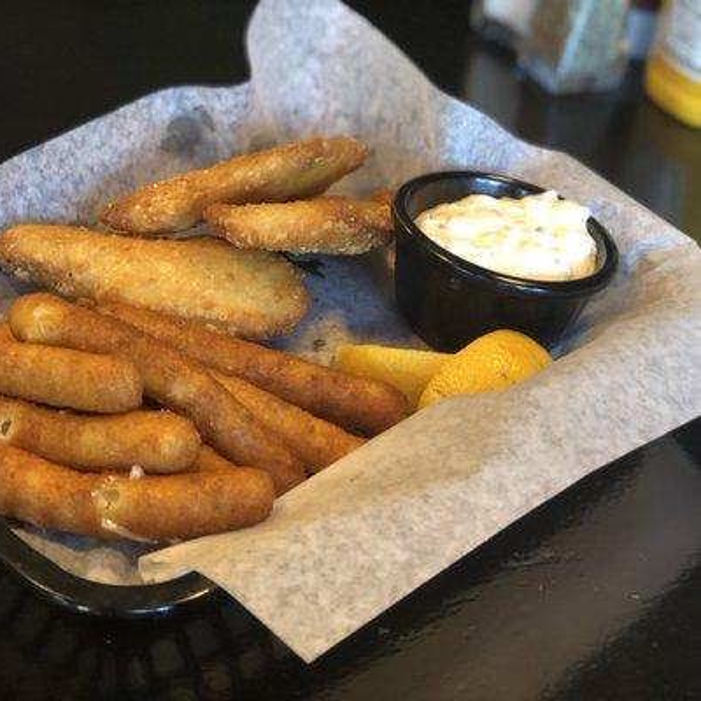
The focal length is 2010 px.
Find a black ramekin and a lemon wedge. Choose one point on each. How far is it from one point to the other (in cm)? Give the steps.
Black ramekin: at (472, 286), depth ≈ 63.1 cm
Lemon wedge: at (486, 367), depth ≈ 59.2 cm
Offset across the image ≈ 2.5 cm
Depth offset = 63.1 - 59.2 = 3.9 cm
Total distance = √(offset across the image² + depth offset²) = √(2.5² + 3.9²) = 4.6 cm
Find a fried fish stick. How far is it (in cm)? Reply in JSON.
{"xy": [109, 496], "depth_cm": 53.8}
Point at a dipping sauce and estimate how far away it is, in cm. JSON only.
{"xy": [516, 235], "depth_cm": 64.3}
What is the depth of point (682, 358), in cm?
57.8
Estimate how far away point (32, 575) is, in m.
0.511
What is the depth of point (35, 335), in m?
0.583
